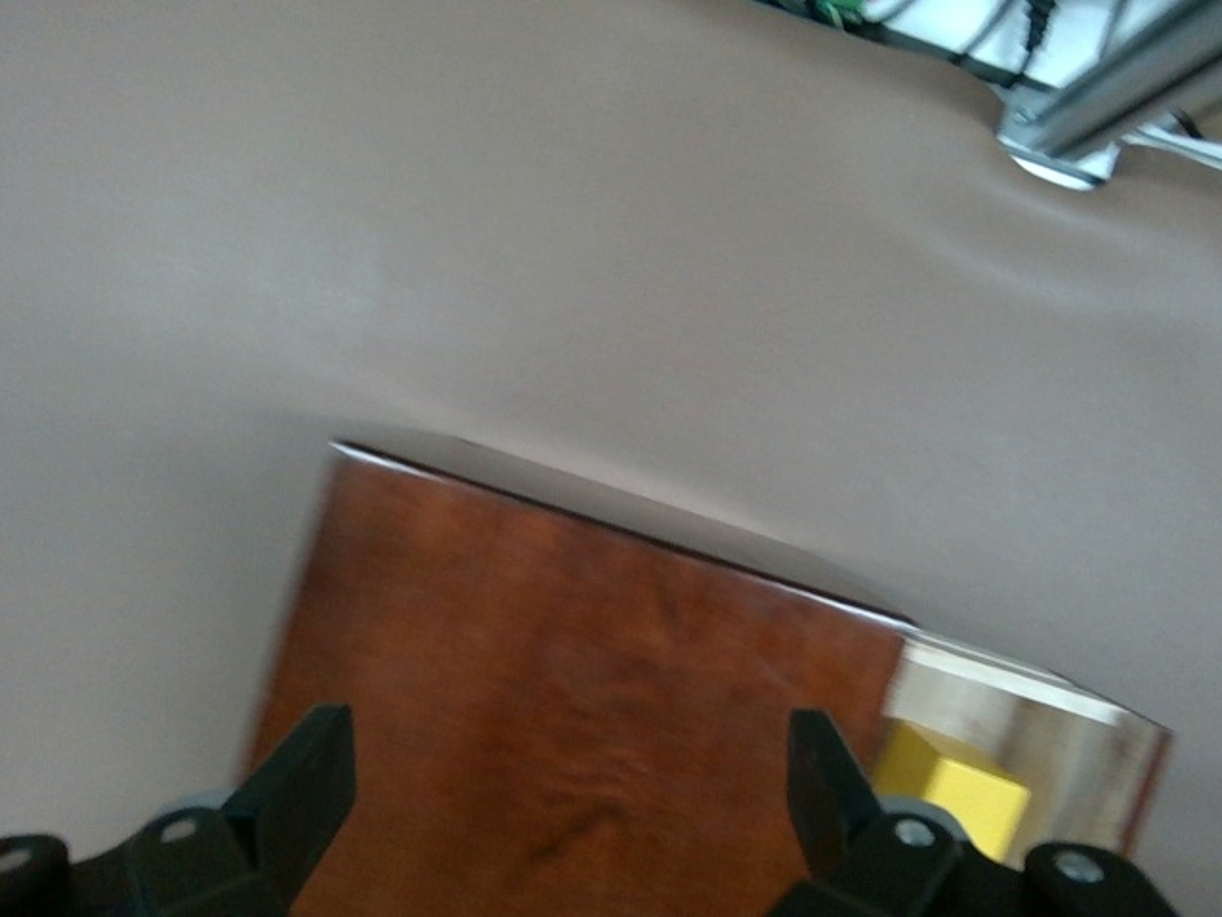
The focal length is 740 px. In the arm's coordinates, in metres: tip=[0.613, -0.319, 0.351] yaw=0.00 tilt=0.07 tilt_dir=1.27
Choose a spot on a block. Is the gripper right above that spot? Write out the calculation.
Block: pixel (948, 789)
Going straight down, the gripper lands at: (586, 608)
Gap right in the picture ≈ 0.174 m
Gap up in the picture ≈ -0.104 m
Picture right, in the arm's axes = (cos(yaw), sin(yaw)) = (cos(0.00), sin(0.00)) = (1.000, 0.000)
Picture up, in the arm's axes = (-sin(yaw), cos(yaw)) = (0.000, 1.000)
Move = gap right × picture right + gap up × picture up = 0.174 × (1.000, 0.000) + (-0.104) × (0.000, 1.000) = (0.174, -0.104) m
Goal = tip + move = (0.613, -0.319) + (0.174, -0.104) = (0.787, -0.423) m
Distance to move = √(0.174² + (-0.104)²) = 0.203 m
Lined up (within 0.02 m)? 0.203 ≥ 0.02, so no
